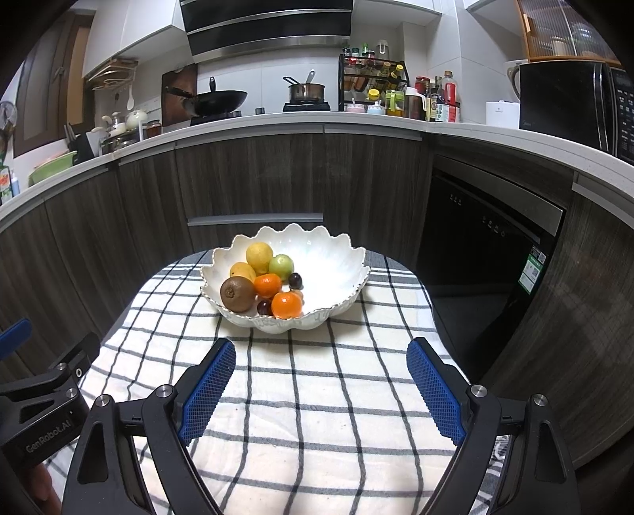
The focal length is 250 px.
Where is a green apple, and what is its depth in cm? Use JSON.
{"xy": [281, 267], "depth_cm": 43.2}
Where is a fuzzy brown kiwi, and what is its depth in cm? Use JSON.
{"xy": [237, 294], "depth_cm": 34.4}
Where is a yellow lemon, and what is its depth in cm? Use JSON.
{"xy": [258, 258], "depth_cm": 44.6}
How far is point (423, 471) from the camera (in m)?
0.175
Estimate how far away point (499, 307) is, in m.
0.448
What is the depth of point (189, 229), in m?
0.951
